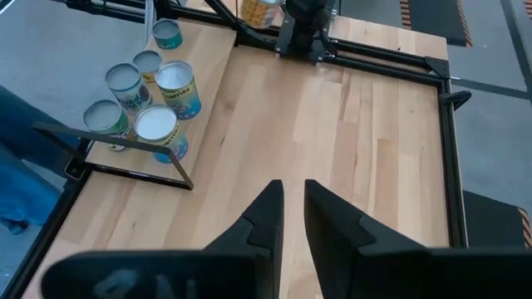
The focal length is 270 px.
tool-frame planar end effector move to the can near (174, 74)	6.9 in to the left / 0.4 in up
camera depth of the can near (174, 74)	19.0 in
